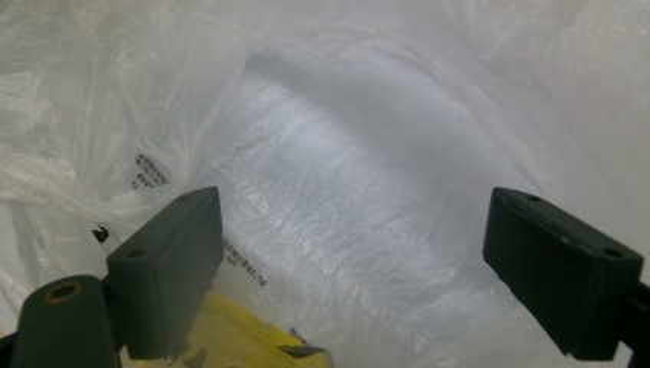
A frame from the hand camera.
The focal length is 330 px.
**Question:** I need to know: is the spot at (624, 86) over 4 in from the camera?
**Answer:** Yep.

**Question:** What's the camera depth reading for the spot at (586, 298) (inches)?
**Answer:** 2.6 in.

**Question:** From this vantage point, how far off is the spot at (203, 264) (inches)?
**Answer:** 3.3 in.

